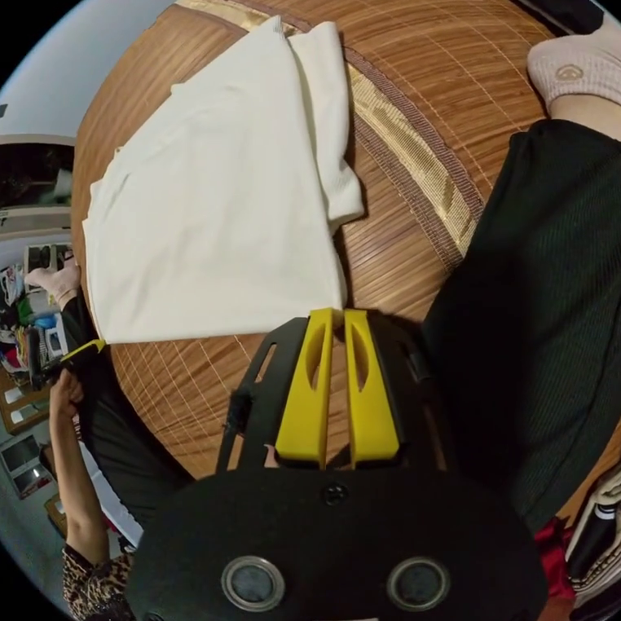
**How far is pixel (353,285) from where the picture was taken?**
22.1 cm

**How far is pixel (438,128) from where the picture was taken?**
15.7 cm

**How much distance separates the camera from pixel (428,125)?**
16.0 cm

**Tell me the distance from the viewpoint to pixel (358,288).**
22.0 cm

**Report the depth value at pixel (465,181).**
15.9 cm

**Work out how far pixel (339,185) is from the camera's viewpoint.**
19.6 cm

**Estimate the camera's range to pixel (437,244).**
18.2 cm

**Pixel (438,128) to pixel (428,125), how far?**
1.0 cm

